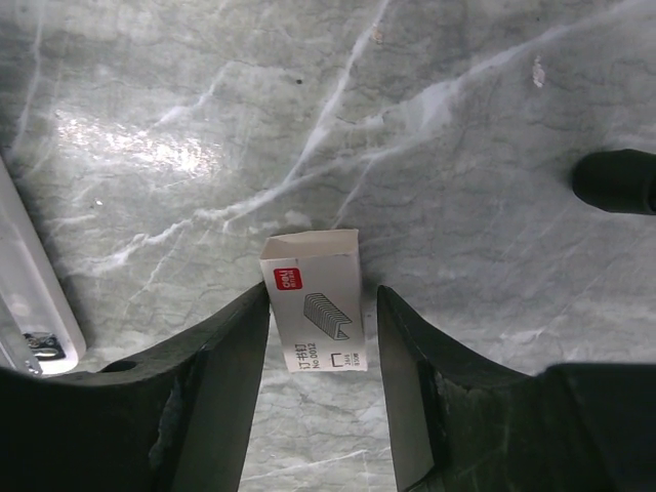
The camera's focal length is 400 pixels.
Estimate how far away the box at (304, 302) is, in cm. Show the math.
True size ≈ 3.0 cm
Opposite edges: (271, 305), (360, 299)
Size in the image = √((360 - 271)² + (305 - 299)²) = 89 px
Depth = focal length · true size / size in the image = 400 · 3.0 / 89 = 13.5 cm
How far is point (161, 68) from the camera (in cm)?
11.2
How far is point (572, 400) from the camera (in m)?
0.032
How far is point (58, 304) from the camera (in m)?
0.146
